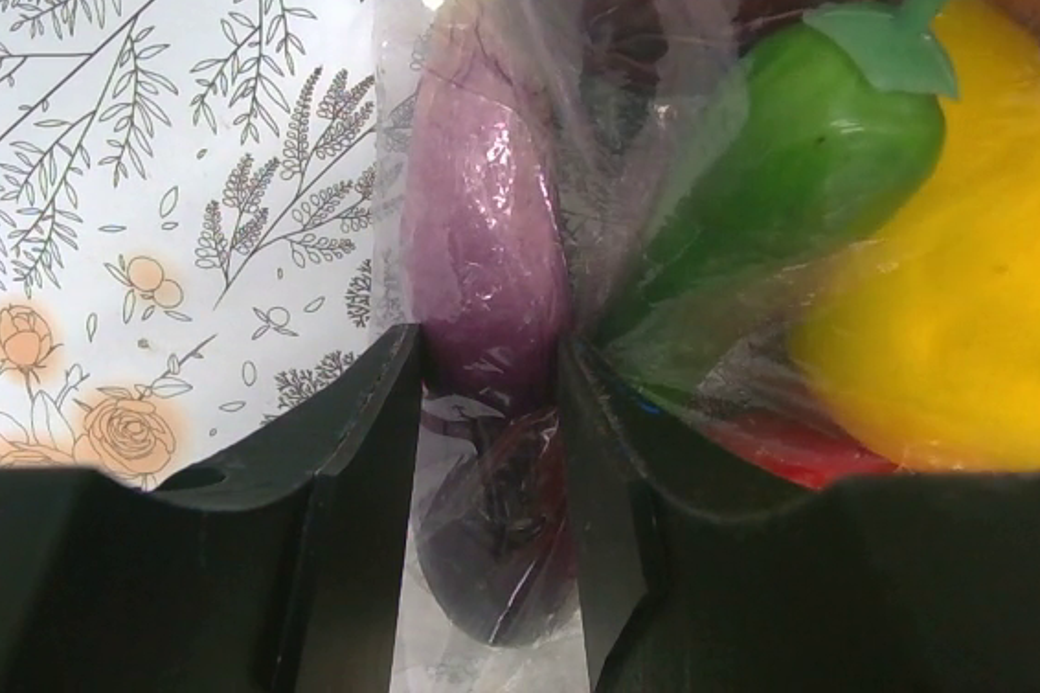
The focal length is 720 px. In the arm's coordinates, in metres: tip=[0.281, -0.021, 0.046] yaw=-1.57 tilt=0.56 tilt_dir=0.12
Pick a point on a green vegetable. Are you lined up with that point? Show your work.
Green vegetable: pixel (822, 133)
Spot straight below the gripper: (487, 345)
Error right in the image ~ 0.052 m
Error up in the image ~ 0.048 m
Image right, in the arm's axes = (cos(yaw), sin(yaw)) = (cos(-1.57), sin(-1.57)) = (0.001, -1.000)
Image up, in the arm's axes = (-sin(yaw), cos(yaw)) = (1.000, 0.001)
Move = error right * image right + error up * image up = 0.052 * (0.001, -1.000) + 0.048 * (1.000, 0.001) = (0.048, -0.052) m
New position = tip + move = (0.281, -0.021) + (0.048, -0.052) = (0.329, -0.073) m
Distance to move = sqrt(0.048**2 + (-0.052)**2) = 0.071 m
Lined up (within 0.02 m)? 0.071 >= 0.02, so no
